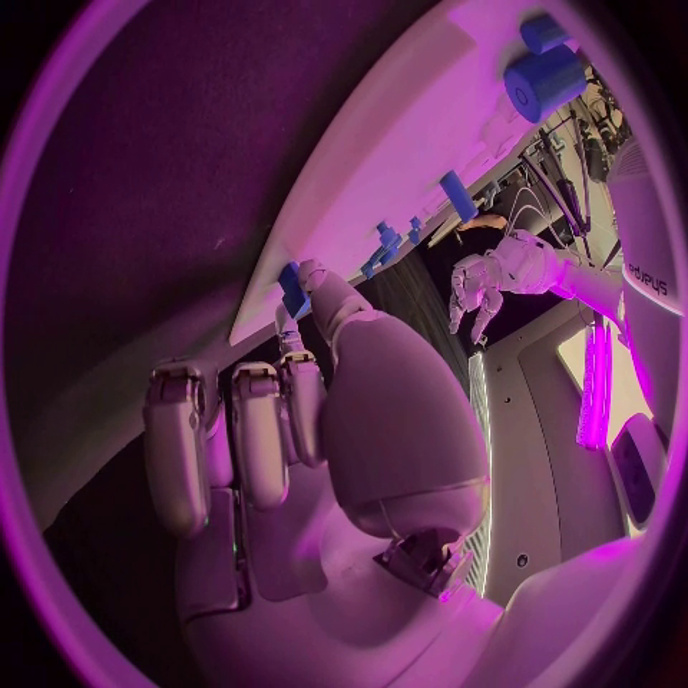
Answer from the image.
Question: Say the depth of the spot at (250, 184). (Unit: centimeters) Round it. Reply in plain English.
Answer: 6 cm, roughly.

Question: More than 4.3 cm between the camera and the spot at (320, 175)?
Answer: Yes

Question: What's the depth of the spot at (231, 298) in this frame? (Unit: centimeters) Round it. Reply in plain English.
Answer: About 12 cm from the camera.

Question: Which one is farther, camera-wise: the spot at (478, 381) or the spot at (307, 248)? Reply in plain English.
Answer: Probably the spot at (478, 381).

Question: What's the distance from my viewpoint to the spot at (298, 162)? (Unit: centimeters) Round it. Reply in plain English.
Answer: The depth is 7 cm.

Question: Find the distance between the spot at (492, 409) and the camera. (Unit: centimeters) Round it. Reply in plain English.
Answer: 176 cm.

Question: Quick check: how far is the spot at (298, 162) from the spot at (307, 248)? (Unit: centimeters) Round it. Reply in plain English.
Answer: Estimated: 6 cm.

